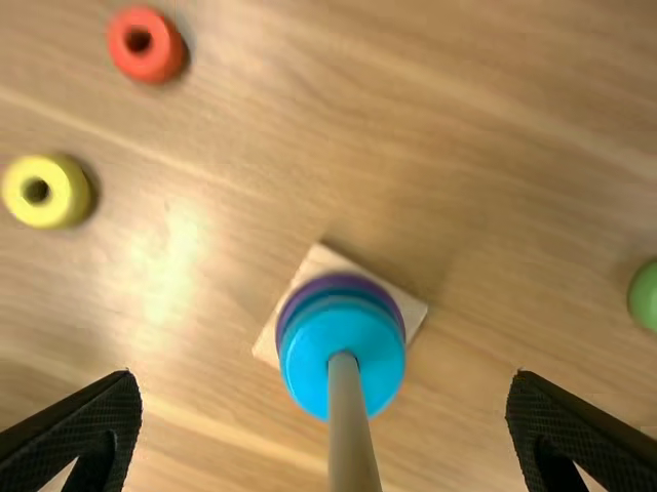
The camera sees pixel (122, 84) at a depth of twenty-six centimetres.
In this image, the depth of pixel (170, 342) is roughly twenty-seven centimetres.
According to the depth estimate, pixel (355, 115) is twenty-six centimetres from the camera.
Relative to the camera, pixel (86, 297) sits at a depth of twenty-seven centimetres.
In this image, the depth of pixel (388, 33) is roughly twenty-five centimetres.
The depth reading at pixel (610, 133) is twenty-six centimetres.
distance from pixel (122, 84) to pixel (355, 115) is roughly fifteen centimetres
